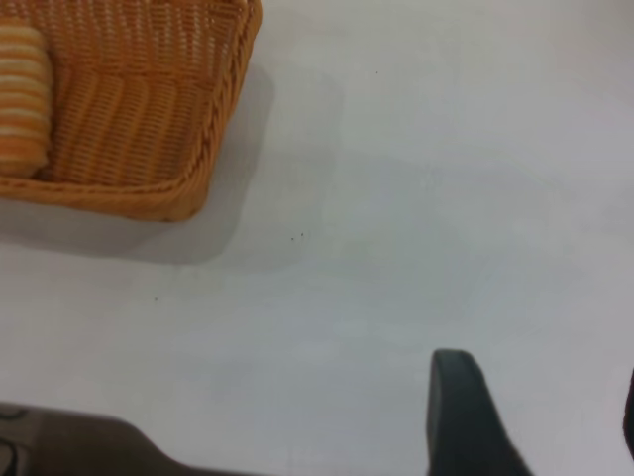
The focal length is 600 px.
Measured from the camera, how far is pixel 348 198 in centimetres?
47.5

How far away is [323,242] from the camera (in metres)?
0.459

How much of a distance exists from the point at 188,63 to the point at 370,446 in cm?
33.5

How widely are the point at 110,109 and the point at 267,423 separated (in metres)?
0.284

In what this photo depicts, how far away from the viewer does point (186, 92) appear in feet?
1.659

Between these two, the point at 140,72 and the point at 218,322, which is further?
the point at 140,72

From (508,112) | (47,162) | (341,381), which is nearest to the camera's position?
(341,381)

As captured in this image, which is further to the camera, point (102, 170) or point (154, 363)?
point (102, 170)

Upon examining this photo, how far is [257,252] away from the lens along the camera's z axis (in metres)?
0.455

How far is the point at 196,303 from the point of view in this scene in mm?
438

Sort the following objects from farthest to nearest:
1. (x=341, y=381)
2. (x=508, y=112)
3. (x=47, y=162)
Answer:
(x=508, y=112)
(x=47, y=162)
(x=341, y=381)

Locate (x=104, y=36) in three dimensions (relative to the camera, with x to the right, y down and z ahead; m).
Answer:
(-0.172, -0.171, 0.504)

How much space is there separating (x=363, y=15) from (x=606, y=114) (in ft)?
0.751

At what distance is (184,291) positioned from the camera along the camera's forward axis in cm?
44.2

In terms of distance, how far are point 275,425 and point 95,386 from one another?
12.6 cm

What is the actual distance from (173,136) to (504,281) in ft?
0.920

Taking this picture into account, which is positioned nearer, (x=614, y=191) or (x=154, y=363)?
(x=154, y=363)

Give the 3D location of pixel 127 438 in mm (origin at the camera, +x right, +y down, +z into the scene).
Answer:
(-120, 127, 394)

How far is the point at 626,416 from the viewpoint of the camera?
0.408 meters

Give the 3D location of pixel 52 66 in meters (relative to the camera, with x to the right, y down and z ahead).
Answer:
(-0.210, -0.142, 0.492)

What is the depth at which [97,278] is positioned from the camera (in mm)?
446

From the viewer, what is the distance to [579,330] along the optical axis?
0.432m

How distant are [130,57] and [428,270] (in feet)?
0.999
